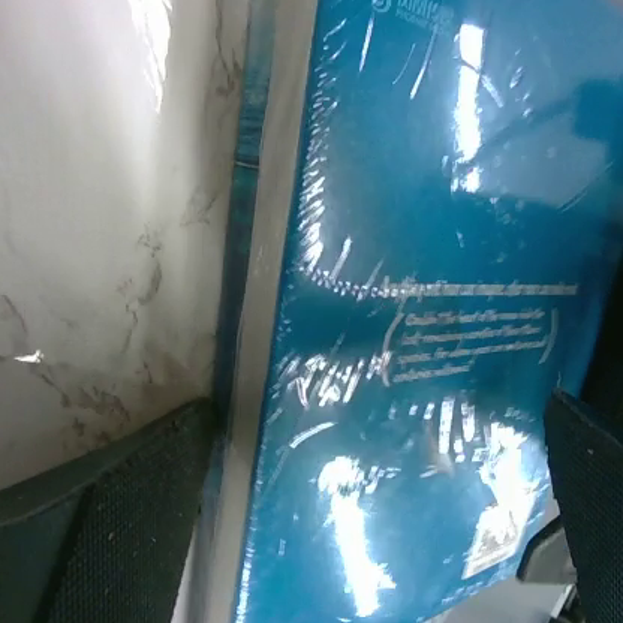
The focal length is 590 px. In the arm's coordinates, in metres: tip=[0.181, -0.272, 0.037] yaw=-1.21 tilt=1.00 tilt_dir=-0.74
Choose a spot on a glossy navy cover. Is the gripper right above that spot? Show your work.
Glossy navy cover: at (482, 108)
Where the gripper would land: (277, 365)
Error right in the image ~ 0.039 m
Error up in the image ~ 0.067 m
Image right, in the arm's axes = (cos(yaw), sin(yaw)) = (cos(-1.21), sin(-1.21)) = (0.353, -0.936)
Image up, in the arm's axes = (-sin(yaw), cos(yaw)) = (0.936, 0.353)
Move = error right * image right + error up * image up = 0.039 * (0.353, -0.936) + 0.067 * (0.936, 0.353) = (0.076, -0.013) m
Target = tip + move = (0.181, -0.272) + (0.076, -0.013) = (0.257, -0.285) m
Distance to move = sqrt(0.076**2 + (-0.013)**2) = 0.077 m
Lined up (within 0.02 m)? 0.077 >= 0.02, so no
